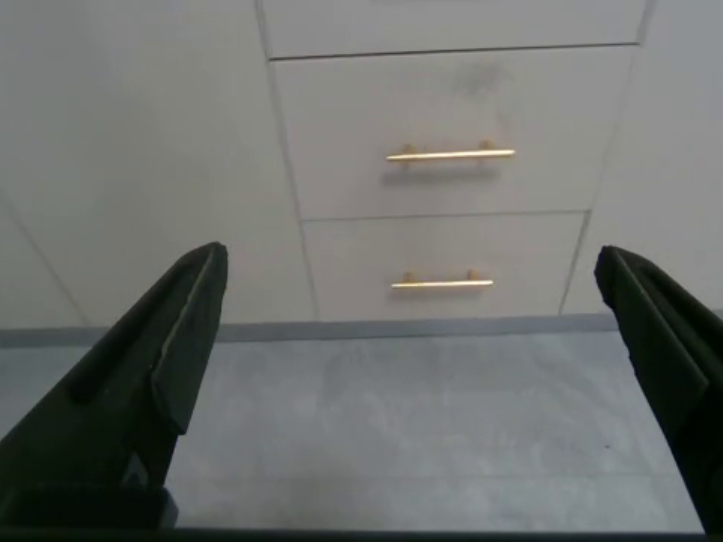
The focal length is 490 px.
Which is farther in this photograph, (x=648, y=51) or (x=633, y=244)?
(x=633, y=244)

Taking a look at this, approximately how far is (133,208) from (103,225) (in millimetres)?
61

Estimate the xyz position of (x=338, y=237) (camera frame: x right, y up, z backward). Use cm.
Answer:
(-3.3, 4.8, -70.3)

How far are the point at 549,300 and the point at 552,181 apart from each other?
24.2 cm

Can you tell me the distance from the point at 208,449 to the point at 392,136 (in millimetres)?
552

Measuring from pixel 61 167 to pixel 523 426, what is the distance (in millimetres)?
744

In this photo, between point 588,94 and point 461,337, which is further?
point 461,337

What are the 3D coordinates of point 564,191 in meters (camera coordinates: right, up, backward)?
(0.271, 0.106, -0.648)

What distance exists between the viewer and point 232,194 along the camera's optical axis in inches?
25.55

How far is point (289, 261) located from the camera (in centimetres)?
73.2

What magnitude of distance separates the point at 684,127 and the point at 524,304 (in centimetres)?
34.9

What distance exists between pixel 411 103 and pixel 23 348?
89.6 centimetres

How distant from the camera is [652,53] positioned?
517mm

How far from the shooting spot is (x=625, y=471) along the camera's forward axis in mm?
692

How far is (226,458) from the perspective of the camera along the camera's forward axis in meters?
0.763

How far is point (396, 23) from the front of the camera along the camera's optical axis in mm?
500

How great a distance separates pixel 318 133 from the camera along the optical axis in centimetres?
58.9

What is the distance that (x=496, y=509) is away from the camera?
2.199 feet

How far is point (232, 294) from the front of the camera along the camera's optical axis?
79.0 cm

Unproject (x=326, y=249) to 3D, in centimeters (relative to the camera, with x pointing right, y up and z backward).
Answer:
(-5.1, 3.2, -71.8)

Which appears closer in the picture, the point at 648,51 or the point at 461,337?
the point at 648,51
